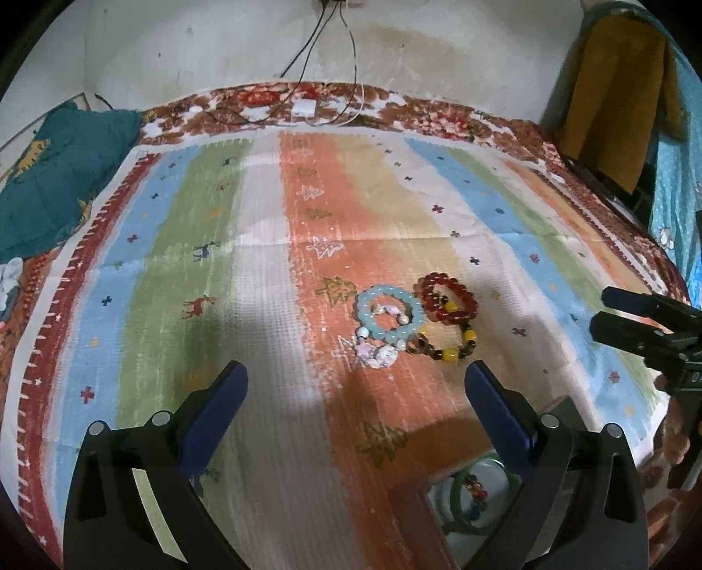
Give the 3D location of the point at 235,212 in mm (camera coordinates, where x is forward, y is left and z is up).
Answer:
(331, 163, 105)

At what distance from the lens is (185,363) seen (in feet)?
0.628

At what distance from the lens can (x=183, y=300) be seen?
0.759 ft

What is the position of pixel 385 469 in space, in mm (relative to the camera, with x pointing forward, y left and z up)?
(165, -22, -131)

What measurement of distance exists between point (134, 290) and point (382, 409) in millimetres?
285

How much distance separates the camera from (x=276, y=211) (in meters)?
0.343

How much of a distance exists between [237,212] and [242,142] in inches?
11.20

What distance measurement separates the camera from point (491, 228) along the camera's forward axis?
396 mm

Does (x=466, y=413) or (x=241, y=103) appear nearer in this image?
(x=466, y=413)

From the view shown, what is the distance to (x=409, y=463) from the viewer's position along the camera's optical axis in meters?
0.170

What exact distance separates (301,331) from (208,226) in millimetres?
202

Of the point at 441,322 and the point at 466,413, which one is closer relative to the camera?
the point at 466,413

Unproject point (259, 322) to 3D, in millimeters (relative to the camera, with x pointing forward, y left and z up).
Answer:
(232, 87, -29)

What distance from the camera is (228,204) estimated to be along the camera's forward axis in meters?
0.342

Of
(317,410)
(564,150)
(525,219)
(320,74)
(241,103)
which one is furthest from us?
(564,150)

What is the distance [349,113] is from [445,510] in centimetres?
85.6

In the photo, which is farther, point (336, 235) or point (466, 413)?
point (336, 235)

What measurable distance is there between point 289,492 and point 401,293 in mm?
212

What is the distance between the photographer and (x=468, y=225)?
389 mm

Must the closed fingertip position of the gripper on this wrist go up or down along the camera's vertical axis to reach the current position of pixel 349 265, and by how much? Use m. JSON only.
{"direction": "up", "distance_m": 0.062}

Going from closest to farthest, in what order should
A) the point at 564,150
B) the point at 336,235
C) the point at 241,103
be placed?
1. the point at 336,235
2. the point at 241,103
3. the point at 564,150

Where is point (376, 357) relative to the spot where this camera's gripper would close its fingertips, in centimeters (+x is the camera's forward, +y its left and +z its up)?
(9.5, -1.8, -2.3)

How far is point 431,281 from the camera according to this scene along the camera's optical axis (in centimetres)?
29.2

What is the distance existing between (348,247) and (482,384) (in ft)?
0.812

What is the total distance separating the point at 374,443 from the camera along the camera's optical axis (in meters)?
0.177

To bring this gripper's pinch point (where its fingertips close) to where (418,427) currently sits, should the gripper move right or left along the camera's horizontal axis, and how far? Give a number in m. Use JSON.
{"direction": "right", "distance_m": 0.050}

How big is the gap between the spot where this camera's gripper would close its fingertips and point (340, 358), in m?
0.095
